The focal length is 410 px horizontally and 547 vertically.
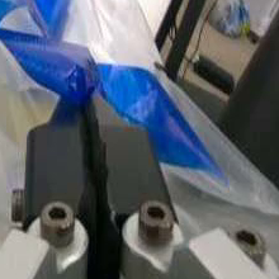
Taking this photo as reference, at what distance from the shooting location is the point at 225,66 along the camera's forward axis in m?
2.196

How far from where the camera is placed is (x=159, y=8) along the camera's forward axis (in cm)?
66.8

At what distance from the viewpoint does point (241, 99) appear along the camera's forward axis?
2.639 ft

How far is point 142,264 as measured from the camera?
0.291ft

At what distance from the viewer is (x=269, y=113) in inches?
29.76

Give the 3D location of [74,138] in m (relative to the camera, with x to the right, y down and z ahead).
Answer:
(-0.018, 0.000, 0.116)

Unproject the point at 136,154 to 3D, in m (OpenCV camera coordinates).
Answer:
(-0.001, 0.003, 0.115)

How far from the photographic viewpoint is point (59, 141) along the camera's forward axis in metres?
0.114

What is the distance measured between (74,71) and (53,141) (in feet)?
0.094

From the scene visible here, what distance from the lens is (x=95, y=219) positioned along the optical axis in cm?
10.1

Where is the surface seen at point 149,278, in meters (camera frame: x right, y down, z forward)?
(0.002, 0.021, 0.089)

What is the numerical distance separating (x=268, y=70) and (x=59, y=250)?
71.9 cm

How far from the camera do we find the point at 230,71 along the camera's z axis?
7.163 feet

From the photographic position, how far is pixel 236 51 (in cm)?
256.4
